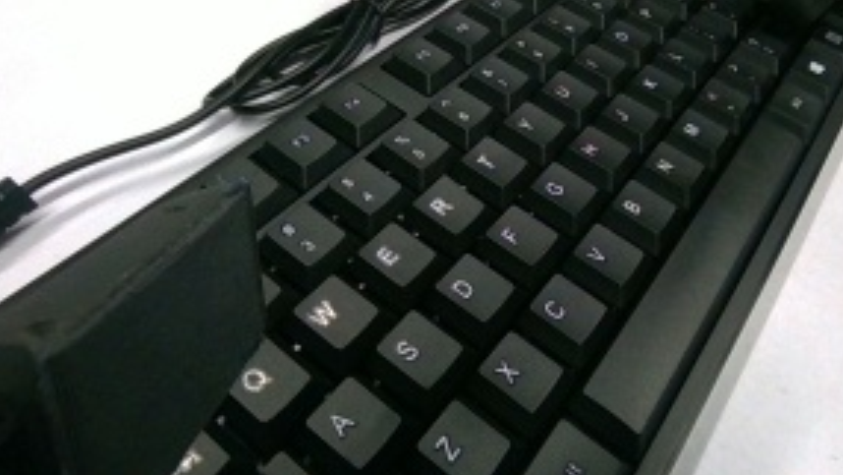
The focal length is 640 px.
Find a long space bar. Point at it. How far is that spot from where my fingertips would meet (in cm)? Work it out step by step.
Where the fingertips would meet: at (567, 204), depth ≈ 11.4 cm
Long space bar: at (629, 393), depth ≈ 13.4 cm
Forward = object depth − fingertip depth = 13.4 − 11.4 = 2.0 cm
Right of the fingertips ≈ 1.5 cm
Down from the fingertips ≈ 4.1 cm
Straight-line distance = √(forward² + right² + down²) = √(2.0² + 1.5² + 4.1²) = 4.8 cm
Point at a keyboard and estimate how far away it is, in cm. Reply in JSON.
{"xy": [529, 193], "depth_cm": 16.6}
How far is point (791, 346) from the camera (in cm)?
16.7
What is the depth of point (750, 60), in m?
0.218
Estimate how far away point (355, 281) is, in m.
0.147
